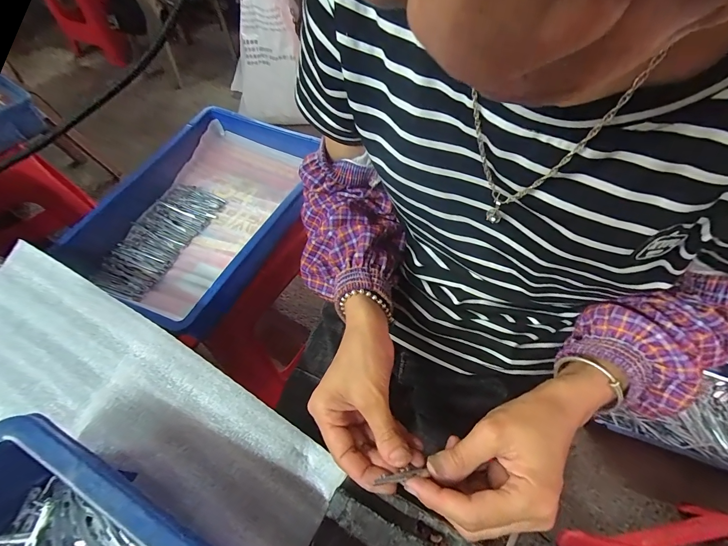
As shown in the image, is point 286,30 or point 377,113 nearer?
point 377,113

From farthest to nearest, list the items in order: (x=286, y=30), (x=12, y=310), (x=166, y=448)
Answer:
(x=286, y=30) → (x=12, y=310) → (x=166, y=448)

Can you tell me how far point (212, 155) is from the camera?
0.683m

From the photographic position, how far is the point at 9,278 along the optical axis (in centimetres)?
35.0

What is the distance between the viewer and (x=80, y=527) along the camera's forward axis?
22.9 cm

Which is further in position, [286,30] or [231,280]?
[286,30]

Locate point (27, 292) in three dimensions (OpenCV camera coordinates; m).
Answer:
(-0.343, 0.020, 0.341)

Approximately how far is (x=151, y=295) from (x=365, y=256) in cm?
38.7

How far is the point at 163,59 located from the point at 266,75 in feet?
2.206

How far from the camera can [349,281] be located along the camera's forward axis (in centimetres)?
30.7

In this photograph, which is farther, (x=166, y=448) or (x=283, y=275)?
(x=283, y=275)

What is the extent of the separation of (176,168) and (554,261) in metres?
0.649

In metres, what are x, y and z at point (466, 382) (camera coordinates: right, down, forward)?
(0.110, 0.117, 0.352)

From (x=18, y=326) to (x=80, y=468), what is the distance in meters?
0.212

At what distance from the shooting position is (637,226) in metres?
0.198

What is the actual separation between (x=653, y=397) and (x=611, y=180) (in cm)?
20.2

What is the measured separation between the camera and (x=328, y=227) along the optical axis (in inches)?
13.83

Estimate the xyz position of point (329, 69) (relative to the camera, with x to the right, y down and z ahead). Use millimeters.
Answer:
(-26, -157, 259)

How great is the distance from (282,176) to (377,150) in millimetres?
464

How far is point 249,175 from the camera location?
678mm

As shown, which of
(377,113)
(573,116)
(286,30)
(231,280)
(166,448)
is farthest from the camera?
(286,30)

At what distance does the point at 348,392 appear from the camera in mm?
253

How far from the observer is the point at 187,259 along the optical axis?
0.552 m
